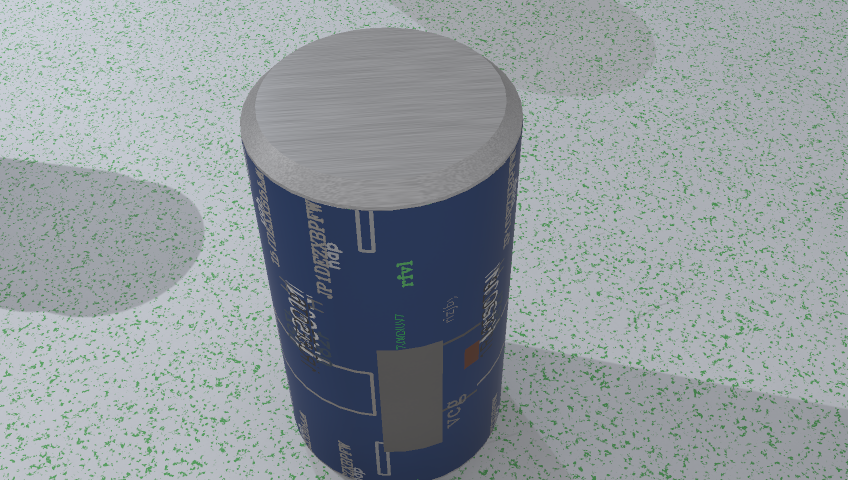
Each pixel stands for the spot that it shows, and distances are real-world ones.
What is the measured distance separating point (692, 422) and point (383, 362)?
0.117 metres

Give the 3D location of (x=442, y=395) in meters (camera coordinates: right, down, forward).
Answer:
(0.005, 0.041, 0.250)

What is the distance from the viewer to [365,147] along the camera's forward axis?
20.4cm

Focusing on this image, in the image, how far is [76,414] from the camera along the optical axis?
0.302 meters

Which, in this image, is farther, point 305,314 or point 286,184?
point 305,314

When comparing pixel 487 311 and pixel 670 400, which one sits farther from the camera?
pixel 670 400

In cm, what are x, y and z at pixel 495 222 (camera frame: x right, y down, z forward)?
(1.7, -0.4, 21.8)

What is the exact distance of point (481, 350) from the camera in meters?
0.249

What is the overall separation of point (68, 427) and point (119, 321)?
0.144 ft

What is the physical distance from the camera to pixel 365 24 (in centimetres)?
46.0

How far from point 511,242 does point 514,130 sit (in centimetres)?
3.6

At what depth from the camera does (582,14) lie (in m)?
0.465

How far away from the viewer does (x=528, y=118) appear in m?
0.407

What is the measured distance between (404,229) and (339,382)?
0.061 m

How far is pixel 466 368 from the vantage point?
24.8cm

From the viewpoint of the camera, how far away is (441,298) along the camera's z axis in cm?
22.2
